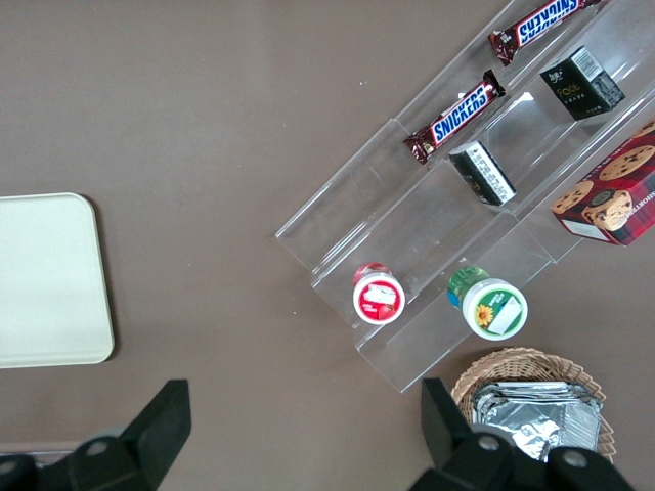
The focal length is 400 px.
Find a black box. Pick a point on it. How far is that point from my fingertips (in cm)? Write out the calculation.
Where the fingertips would meet: at (307, 381), depth ≈ 15.5 cm
Black box: at (583, 82), depth ≈ 40.6 cm
Ahead = object depth - fingertip depth = 40.6 - 15.5 = 25.1 cm
Right of the fingertips ≈ 27.1 cm
Down from the fingertips ≈ -22.4 cm
Straight-line distance = √(ahead² + right² + down²) = √(25.1² + 27.1² + (-22.4)²) = 43.2 cm
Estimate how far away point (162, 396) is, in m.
0.12
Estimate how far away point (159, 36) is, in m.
0.55
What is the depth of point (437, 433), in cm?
11.6
